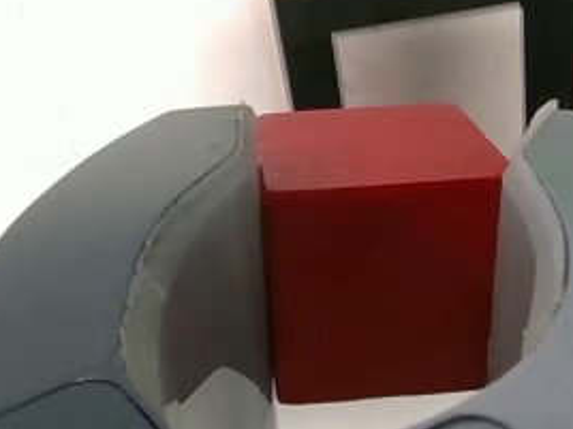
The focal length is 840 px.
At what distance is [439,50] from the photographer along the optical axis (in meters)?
0.278

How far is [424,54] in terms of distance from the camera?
27.8cm

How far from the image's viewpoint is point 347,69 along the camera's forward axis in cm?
28.1

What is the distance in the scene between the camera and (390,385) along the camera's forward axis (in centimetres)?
12.7

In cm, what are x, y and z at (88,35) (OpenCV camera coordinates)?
(-6.6, -6.0, 27.3)

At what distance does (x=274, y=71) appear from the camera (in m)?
0.281

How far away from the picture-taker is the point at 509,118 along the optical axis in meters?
0.292

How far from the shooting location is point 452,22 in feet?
0.894

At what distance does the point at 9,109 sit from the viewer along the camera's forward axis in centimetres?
28.8

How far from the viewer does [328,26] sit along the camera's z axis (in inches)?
10.72
